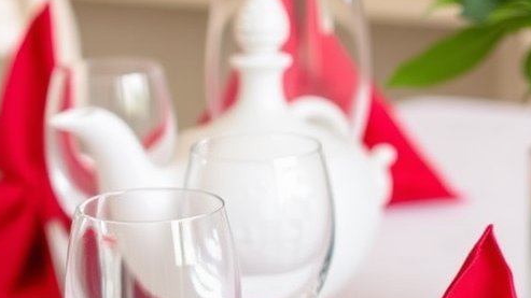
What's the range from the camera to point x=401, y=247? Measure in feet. about 6.8 ft
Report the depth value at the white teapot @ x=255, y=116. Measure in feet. about 5.9 ft
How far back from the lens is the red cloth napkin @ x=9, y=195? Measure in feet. about 6.6 ft
